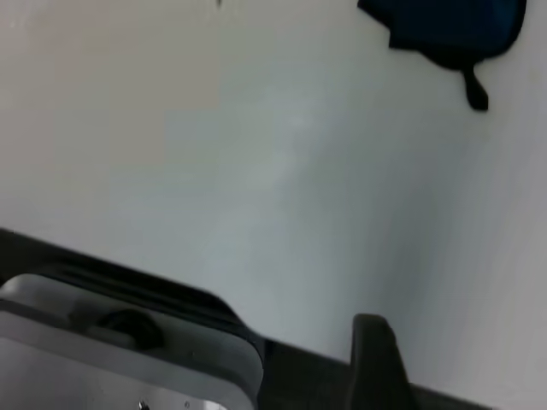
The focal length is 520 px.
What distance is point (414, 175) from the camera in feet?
1.428

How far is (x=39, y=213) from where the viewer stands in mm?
456

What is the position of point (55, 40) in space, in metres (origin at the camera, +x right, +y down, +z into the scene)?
(-0.178, -0.142, 0.439)

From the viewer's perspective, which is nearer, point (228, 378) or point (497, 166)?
point (497, 166)

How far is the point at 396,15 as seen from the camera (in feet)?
1.333

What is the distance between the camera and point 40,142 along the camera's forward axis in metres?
0.449

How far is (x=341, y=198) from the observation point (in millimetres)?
440

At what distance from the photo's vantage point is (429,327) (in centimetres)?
44.8

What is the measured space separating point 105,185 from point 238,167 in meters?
0.116

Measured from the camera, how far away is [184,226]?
1.479 feet

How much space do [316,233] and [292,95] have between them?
0.119m

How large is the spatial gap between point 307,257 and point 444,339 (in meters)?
0.136

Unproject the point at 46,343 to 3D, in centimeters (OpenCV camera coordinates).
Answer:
(-32.9, 19.9, 77.6)

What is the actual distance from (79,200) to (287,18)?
0.769 feet

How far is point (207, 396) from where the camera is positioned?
0.765m

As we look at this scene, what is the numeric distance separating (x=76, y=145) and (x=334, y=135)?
22.0 cm

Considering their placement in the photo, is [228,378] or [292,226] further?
[228,378]

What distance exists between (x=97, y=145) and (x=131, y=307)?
0.602m

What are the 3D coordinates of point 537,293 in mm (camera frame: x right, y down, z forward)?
(225, 71, 440)

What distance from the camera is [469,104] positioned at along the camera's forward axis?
1.400ft

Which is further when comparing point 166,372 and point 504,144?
point 166,372
